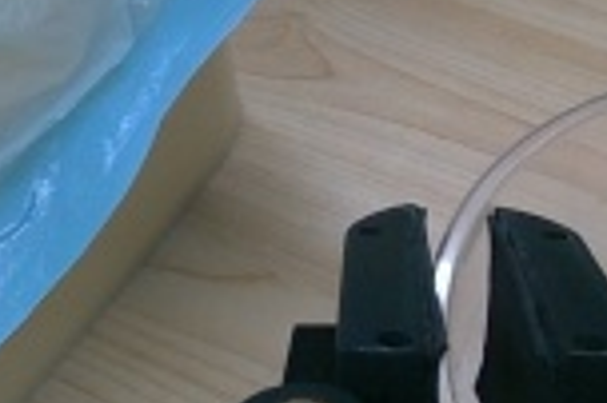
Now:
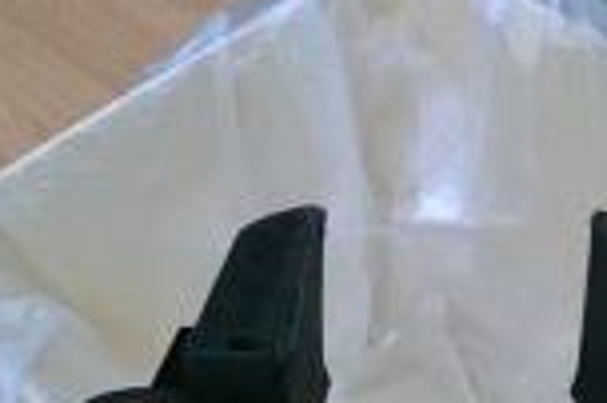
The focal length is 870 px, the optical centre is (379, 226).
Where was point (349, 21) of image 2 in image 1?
out of view
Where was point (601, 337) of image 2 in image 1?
on the gripper
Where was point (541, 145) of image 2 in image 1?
out of view
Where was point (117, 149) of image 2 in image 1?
out of view
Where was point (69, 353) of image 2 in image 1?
out of view
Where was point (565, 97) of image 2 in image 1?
out of view
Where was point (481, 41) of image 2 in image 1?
out of view
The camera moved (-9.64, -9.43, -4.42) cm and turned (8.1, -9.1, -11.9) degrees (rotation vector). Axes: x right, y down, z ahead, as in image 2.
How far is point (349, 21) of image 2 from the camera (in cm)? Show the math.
In image 1: out of view, so can't triangulate
Depth ~ 24.2 cm
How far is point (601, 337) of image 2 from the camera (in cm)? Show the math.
In image 1: it moves with the camera, so can't triangulate
Depth ~ 9.9 cm
